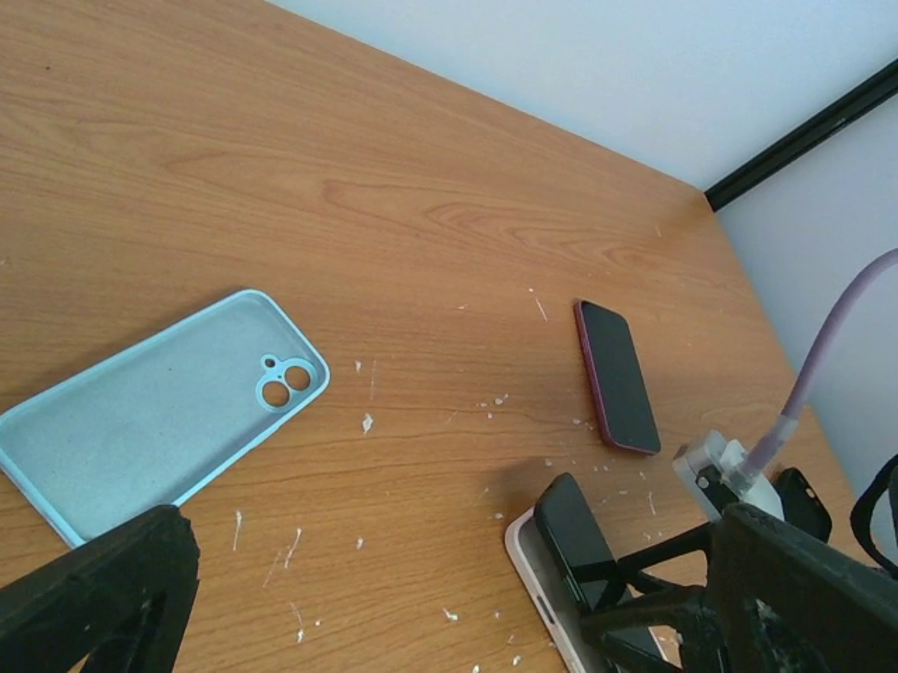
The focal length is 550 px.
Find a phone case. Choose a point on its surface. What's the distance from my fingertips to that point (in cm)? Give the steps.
Where the fingertips would meet: at (452, 538), depth: about 9.5 cm
Phone case: at (138, 431), depth: about 26.2 cm
Forward = object depth - fingertip depth = 26.2 - 9.5 = 16.7 cm
Right of the fingertips: about -14.8 cm
Down from the fingertips: about 1.0 cm
Distance = sqrt(forward^2 + right^2 + down^2) = sqrt(16.7^2 + (-14.8)^2 + 1.0^2) = 22.3 cm
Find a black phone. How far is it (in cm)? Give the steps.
Position in the image: (625, 414)
Edge pixels: (595, 304), (633, 450)
Size in pixels = sqrt((633 - 595)^2 + (450 - 304)^2) = 151 px
Actual size: about 14.4 cm
Distance = focal length * actual size / size in pixels = 550 * 14.4 / 151 = 52.5 cm
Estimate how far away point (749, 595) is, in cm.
8.1
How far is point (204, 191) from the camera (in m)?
0.346
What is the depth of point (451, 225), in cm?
47.3
